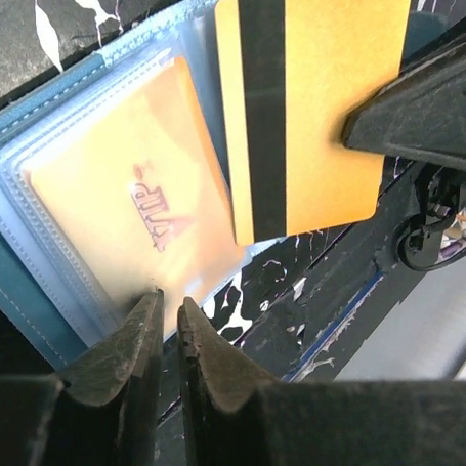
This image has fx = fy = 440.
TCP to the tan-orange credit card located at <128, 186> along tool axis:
1.2 centimetres
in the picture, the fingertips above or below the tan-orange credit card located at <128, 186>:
below
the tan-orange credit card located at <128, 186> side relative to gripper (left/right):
left
